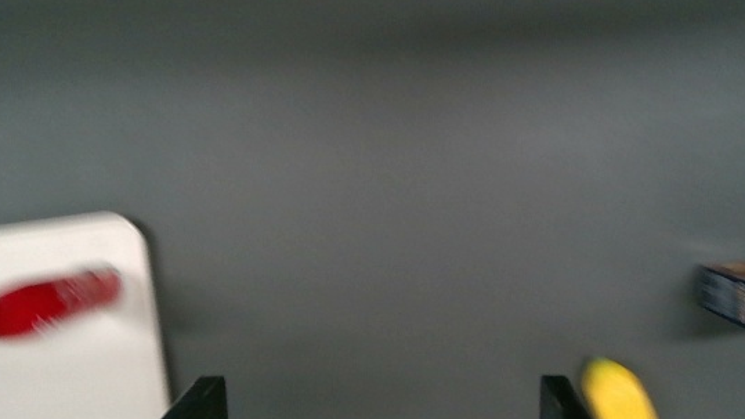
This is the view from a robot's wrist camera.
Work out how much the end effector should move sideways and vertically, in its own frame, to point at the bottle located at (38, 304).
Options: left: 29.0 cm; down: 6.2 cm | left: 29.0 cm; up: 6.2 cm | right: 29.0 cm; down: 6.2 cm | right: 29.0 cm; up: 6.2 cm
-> left: 29.0 cm; down: 6.2 cm
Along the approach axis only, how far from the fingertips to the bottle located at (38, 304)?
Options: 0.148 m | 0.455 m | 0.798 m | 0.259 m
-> 0.259 m
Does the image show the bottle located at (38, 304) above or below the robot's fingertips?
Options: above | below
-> above
